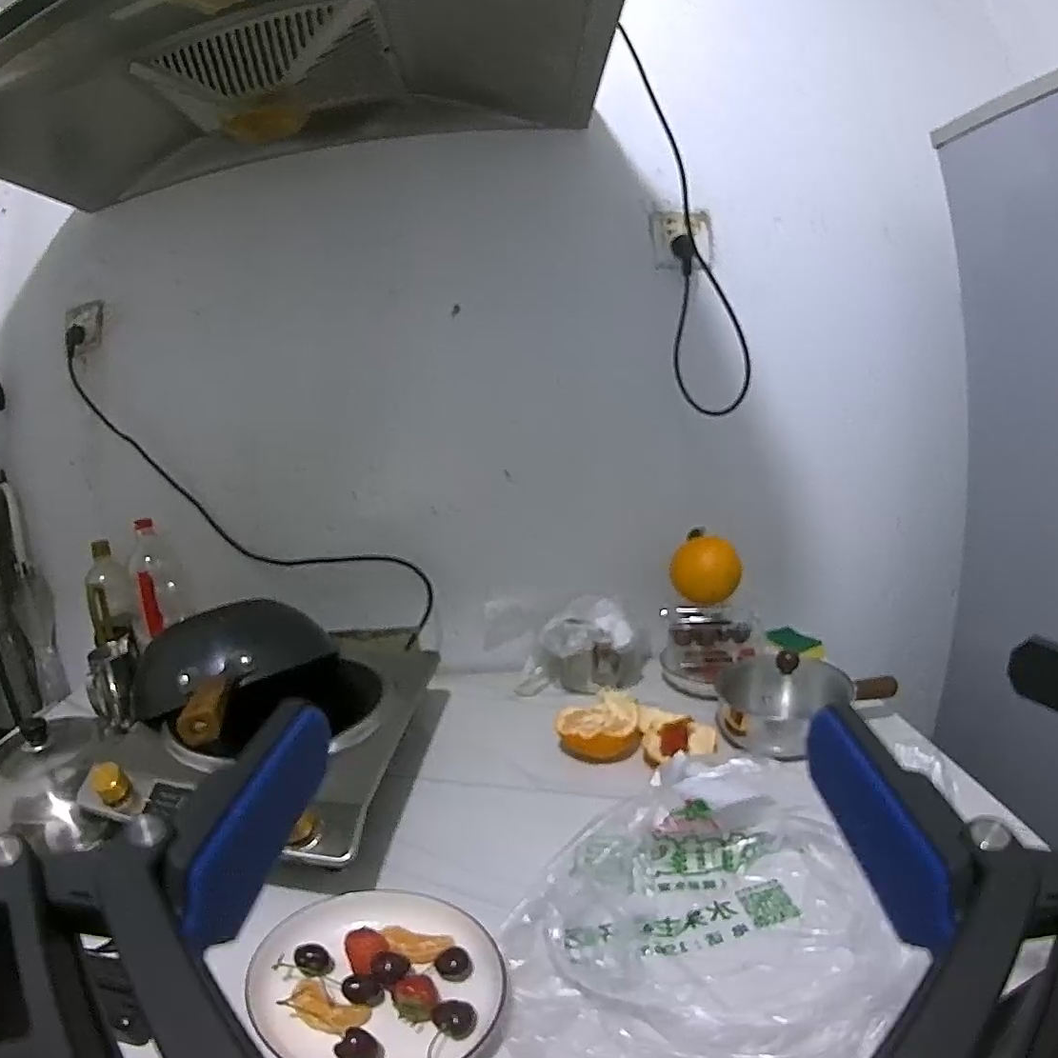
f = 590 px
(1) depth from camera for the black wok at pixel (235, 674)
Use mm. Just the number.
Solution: 550
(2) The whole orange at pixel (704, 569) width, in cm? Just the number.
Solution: 9.6
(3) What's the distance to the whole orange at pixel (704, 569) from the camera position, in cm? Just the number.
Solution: 71.7
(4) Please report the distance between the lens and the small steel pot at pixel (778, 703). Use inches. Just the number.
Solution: 23.6
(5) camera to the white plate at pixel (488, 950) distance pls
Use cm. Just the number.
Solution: 33.5
